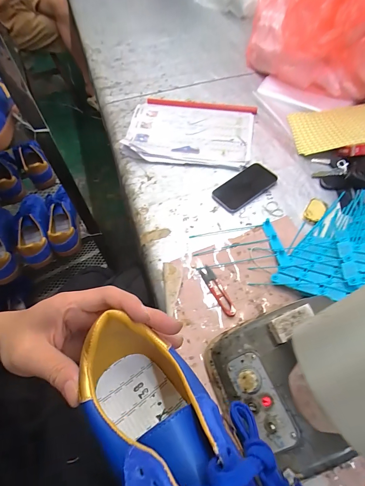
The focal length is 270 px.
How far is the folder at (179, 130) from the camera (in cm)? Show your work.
Opposite edges: (119, 141), (250, 152)
Actual size parallel to the image plane ≈ 34.0 cm
Size in the image = sqrt((250 - 119)^2 + (152 - 141)^2) = 131 px
Depth = focal length * actual size / size in the image = 270 * 34.0 / 131 = 70.1 cm
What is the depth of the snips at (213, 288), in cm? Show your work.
Opposite edges: (202, 267), (233, 316)
Actual size parallel to the image plane ≈ 10.2 cm
Size in the image = sqrt((233 - 202)^2 + (316 - 267)^2) = 58 px
Depth = focal length * actual size / size in the image = 270 * 10.2 / 58 = 47.5 cm
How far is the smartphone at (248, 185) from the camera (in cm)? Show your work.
Opposite edges: (220, 205), (270, 171)
Actual size parallel to the image plane ≈ 13.4 cm
Size in the image = sqrt((270 - 220)^2 + (205 - 171)^2) = 60 px
Depth = focal length * actual size / size in the image = 270 * 13.4 / 60 = 60.3 cm
